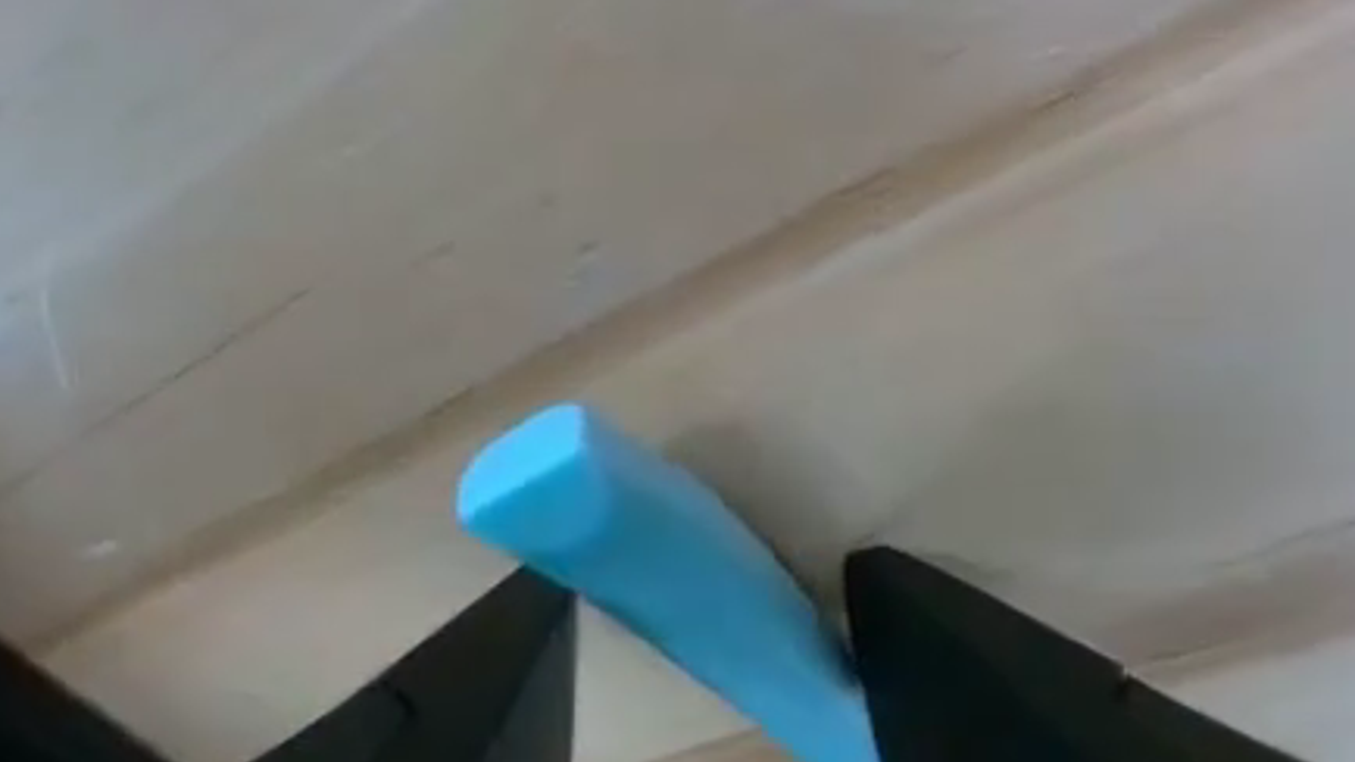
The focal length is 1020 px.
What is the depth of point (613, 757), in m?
0.134
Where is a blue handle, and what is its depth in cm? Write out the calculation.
Pixel: (669, 588)
Opposite edges: (672, 664), (761, 540)
Size in pixels = sqrt((761 - 672)**2 + (664 - 540)**2) = 153 px
Real size ~ 1.4 cm
Depth = focal length * real size / size in pixels = 1020 * 1.4 / 153 = 9.3 cm
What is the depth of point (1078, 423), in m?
0.095
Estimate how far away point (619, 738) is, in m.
0.131
